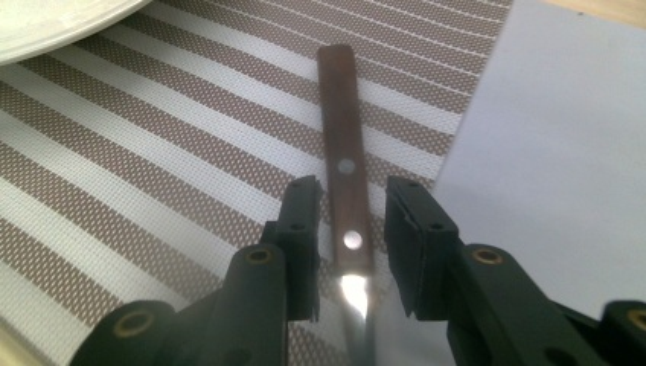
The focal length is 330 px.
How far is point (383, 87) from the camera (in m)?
0.146
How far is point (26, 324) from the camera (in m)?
0.109
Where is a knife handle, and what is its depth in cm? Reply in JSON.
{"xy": [337, 70], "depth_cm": 14.1}
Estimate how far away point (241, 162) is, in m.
0.132
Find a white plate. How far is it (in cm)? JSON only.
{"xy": [67, 25], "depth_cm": 12.2}
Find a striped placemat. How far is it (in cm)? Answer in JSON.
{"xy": [160, 118], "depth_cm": 14.4}
